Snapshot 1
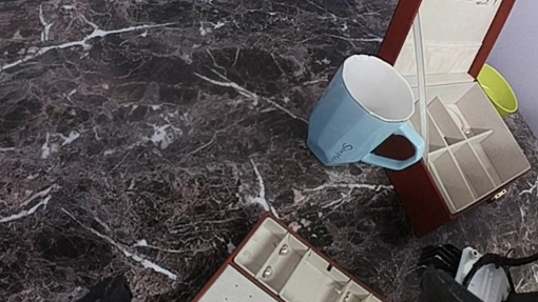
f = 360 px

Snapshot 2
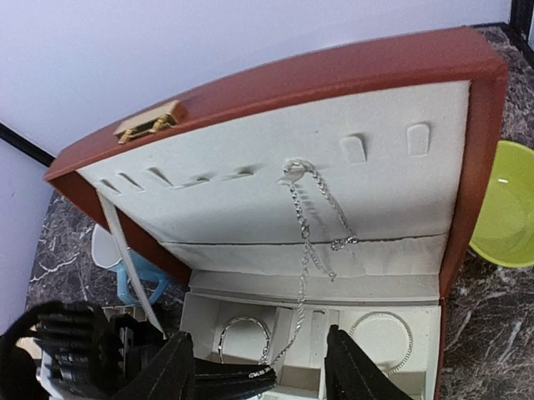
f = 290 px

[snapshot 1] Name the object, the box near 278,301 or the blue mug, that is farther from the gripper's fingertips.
The blue mug
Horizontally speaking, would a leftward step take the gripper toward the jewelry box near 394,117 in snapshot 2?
No
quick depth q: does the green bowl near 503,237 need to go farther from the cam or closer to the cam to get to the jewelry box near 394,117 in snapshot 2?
Closer
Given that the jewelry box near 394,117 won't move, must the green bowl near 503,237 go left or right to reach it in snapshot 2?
Left
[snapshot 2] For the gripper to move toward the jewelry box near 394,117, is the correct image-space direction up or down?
Up
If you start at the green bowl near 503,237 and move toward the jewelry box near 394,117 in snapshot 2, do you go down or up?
Up
